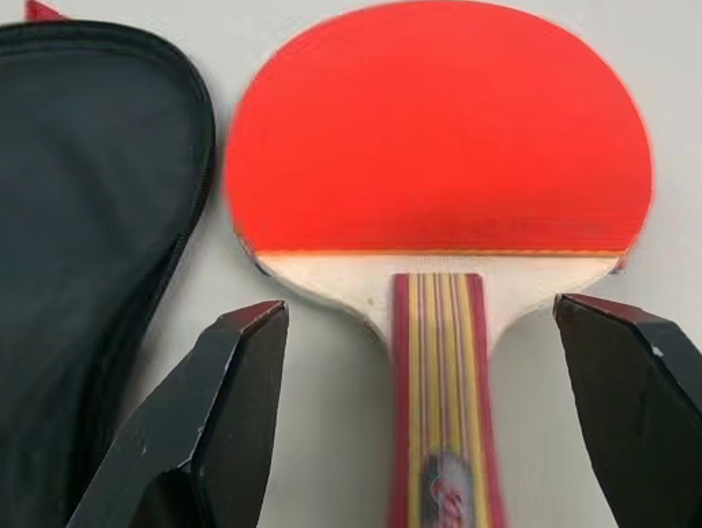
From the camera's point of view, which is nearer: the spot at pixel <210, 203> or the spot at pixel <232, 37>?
the spot at pixel <210, 203>
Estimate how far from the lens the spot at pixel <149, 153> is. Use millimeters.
about 203 mm
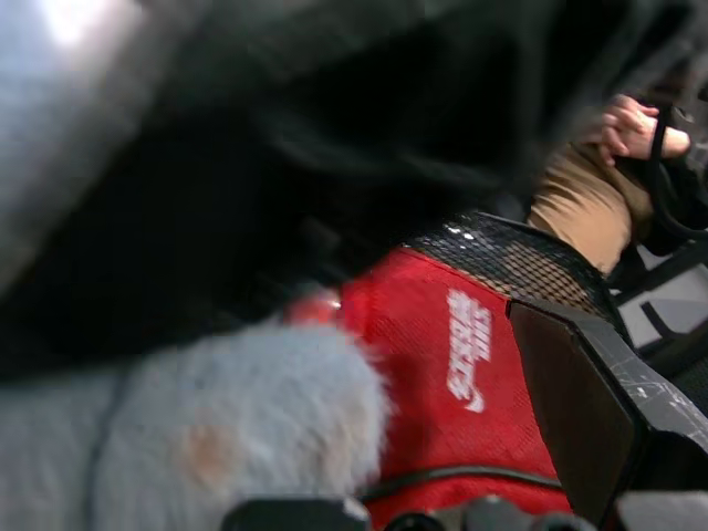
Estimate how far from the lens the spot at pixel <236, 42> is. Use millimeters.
about 67 mm
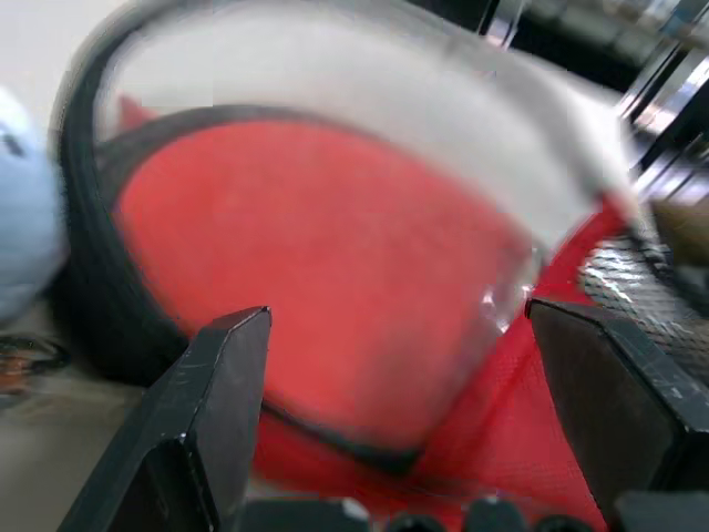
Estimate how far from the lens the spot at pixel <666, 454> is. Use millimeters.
about 61 mm
